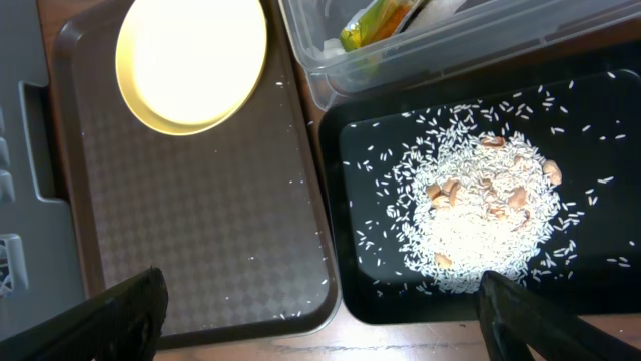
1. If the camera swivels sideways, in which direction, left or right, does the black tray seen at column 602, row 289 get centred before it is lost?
right
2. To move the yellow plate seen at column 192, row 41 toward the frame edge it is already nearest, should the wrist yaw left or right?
right
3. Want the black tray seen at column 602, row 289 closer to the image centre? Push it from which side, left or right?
right
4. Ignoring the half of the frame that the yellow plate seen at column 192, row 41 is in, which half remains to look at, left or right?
right
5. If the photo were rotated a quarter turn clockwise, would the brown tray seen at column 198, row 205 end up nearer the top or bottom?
top
